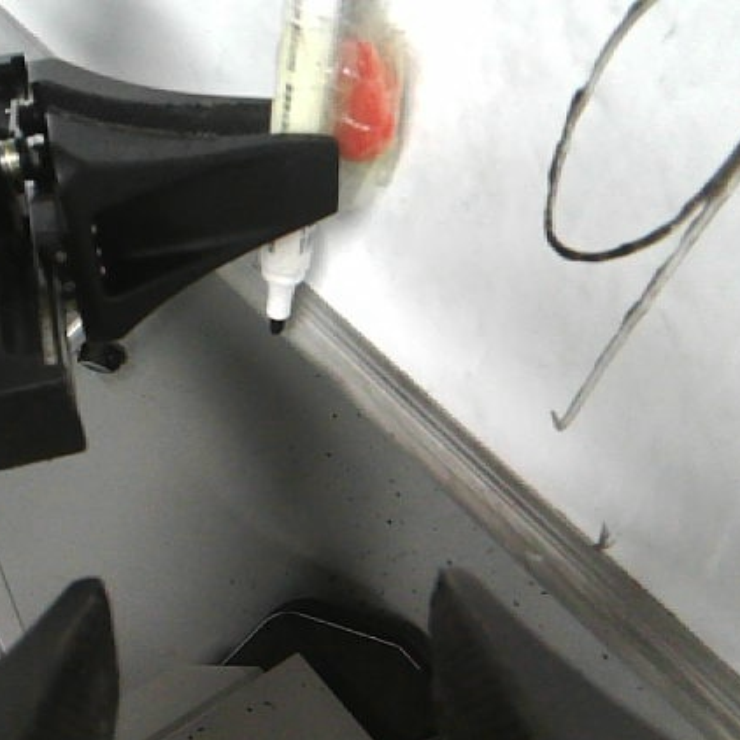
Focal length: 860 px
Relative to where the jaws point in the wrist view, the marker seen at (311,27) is 8 cm up.
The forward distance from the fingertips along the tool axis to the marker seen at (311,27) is 13 cm.
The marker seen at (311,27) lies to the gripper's right.
